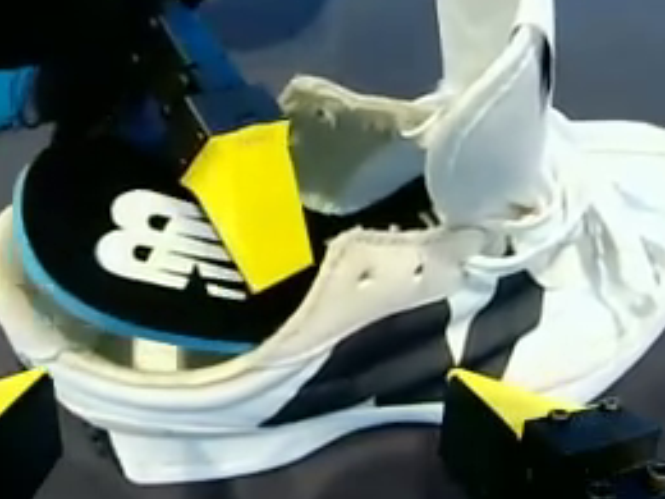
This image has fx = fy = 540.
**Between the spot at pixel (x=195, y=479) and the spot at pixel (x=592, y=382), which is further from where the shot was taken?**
the spot at pixel (x=195, y=479)

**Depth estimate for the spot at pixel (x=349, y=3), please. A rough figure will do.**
38 centimetres

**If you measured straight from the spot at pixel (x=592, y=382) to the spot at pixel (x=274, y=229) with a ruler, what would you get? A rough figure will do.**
13 centimetres

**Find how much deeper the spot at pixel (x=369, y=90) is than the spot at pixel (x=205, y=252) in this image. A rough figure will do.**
18 centimetres

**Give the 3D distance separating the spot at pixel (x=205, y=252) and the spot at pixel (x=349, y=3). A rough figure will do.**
30 centimetres

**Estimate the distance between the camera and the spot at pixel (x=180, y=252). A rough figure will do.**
14 centimetres

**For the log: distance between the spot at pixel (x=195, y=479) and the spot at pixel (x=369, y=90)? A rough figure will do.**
24 centimetres

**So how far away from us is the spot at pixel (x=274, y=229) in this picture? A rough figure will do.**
14 centimetres

